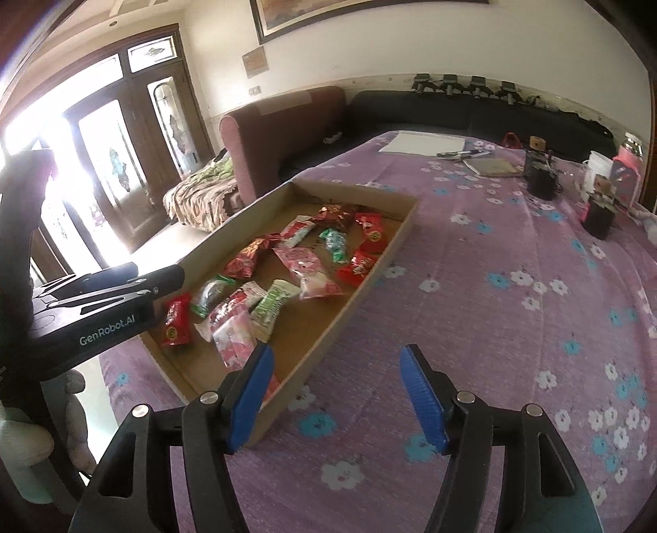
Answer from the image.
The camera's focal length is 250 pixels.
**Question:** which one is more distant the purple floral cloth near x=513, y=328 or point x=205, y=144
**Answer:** Point x=205, y=144

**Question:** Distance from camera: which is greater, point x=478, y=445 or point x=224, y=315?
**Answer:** Point x=224, y=315

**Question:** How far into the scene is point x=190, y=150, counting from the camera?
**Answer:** Roughly 2.475 m

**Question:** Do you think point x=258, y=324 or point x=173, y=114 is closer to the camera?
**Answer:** Point x=258, y=324

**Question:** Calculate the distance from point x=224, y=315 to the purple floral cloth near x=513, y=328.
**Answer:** Roughly 0.256 m

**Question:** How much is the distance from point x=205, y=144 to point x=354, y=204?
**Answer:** Roughly 3.293 m

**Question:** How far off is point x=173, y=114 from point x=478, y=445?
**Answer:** Roughly 3.490 m

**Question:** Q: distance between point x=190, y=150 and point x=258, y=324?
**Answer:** Roughly 3.314 m

